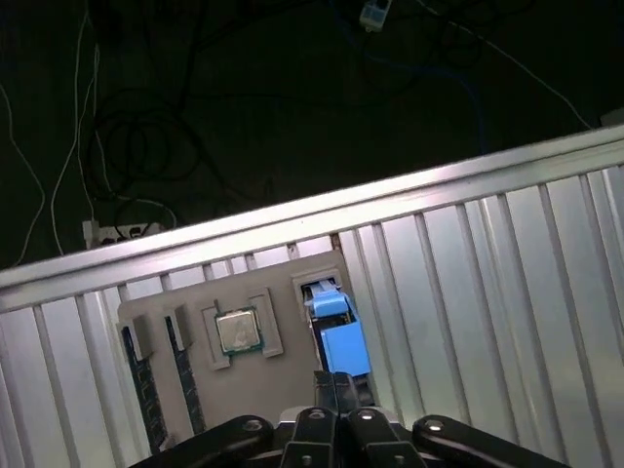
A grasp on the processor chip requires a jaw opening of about 33mm.
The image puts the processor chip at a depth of 330mm.
